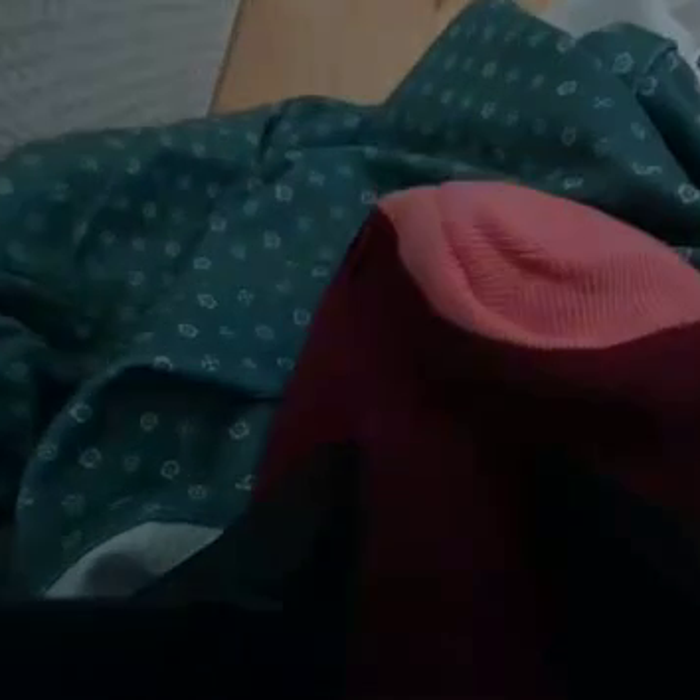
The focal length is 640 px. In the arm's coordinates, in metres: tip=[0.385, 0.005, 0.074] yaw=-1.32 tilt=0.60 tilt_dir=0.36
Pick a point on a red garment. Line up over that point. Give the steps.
Red garment: pixel (521, 335)
Spot straight below the gripper: (442, 472)
Error right in the image ≈ 0.010 m
Error up in the image ≈ 0.016 m
Image right, in the arm's axes = (cos(yaw), sin(yaw)) = (cos(-1.32), sin(-1.32)) = (0.248, -0.969)
Image up, in the arm's axes = (-sin(yaw), cos(yaw)) = (0.969, 0.248)
Move = error right × image right + error up × image up = 0.010 × (0.248, -0.969) + 0.016 × (0.969, 0.248) = (0.018, -0.006) m
Target = tip + move = (0.385, 0.005) + (0.018, -0.006) = (0.403, -0.001) m
Distance to move = √(0.018² + (-0.006)²) = 0.019 m
Lined up to begin with (within 0.02 m)? 0.019 < 0.02, so yes
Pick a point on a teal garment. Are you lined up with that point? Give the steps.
Teal garment: pixel (143, 246)
Spot straight below the gripper: (442, 472)
Error right in the image ≈ -0.055 m
Error up in the image ≈ 0.042 m
Image right, in the arm's axes = (cos(yaw), sin(yaw)) = (cos(-1.32), sin(-1.32)) = (0.248, -0.969)
Image up, in the arm's axes = (-sin(yaw), cos(yaw)) = (0.969, 0.248)
Move = error right × image right + error up × image up = -0.055 × (0.248, -0.969) + 0.042 × (0.969, 0.248) = (0.027, 0.064) m
Target = tip + move = (0.385, 0.005) + (0.027, 0.064) = (0.412, 0.069) m
Distance to move = √(0.027² + 0.064²) = 0.069 m
Lined up (within 0.02 m)? 0.069 ≥ 0.02, so no
